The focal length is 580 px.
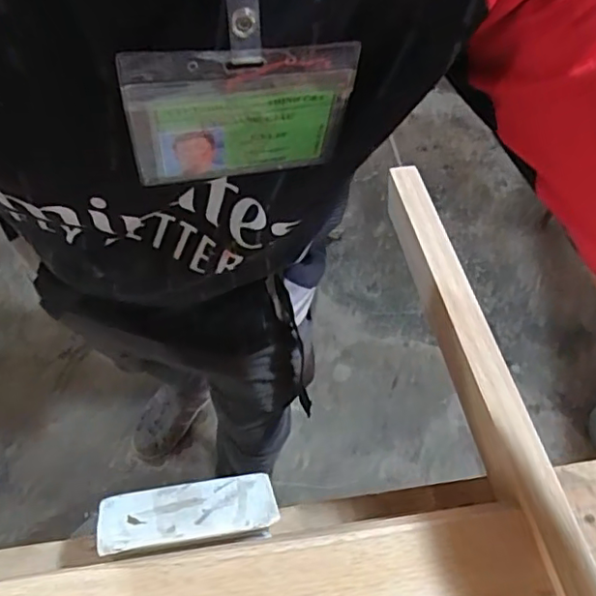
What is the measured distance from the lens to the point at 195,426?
132.7 cm

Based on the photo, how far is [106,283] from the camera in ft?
1.597

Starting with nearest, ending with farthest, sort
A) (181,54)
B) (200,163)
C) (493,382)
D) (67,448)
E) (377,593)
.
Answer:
(181,54) < (200,163) < (377,593) < (493,382) < (67,448)

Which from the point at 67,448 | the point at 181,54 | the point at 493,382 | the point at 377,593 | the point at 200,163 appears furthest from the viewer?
the point at 67,448

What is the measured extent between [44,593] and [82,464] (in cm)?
98.0

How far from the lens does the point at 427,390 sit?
145.2 centimetres

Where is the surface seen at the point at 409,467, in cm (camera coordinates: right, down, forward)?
(25.7, 39.1, 134.6)

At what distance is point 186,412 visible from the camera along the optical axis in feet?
4.398

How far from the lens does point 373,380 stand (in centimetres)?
145.0

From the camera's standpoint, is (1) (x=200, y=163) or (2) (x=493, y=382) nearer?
(1) (x=200, y=163)

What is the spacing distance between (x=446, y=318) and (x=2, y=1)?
40.5 centimetres

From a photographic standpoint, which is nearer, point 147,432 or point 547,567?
point 547,567

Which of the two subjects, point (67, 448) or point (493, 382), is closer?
point (493, 382)

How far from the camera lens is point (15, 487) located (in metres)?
1.271

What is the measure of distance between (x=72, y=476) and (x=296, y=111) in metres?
1.211

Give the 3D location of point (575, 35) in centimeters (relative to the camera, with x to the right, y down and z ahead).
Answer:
(10.7, -10.2, 22.6)

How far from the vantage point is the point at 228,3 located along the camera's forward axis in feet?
0.725

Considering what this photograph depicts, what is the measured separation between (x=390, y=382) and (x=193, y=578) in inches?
43.62

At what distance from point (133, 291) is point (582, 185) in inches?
13.61

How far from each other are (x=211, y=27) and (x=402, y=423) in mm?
1268

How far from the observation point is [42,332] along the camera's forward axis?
147.4cm

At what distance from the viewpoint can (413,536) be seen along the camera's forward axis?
40.8cm

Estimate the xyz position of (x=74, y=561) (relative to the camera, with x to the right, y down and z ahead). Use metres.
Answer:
(-0.175, 0.206, 0.457)
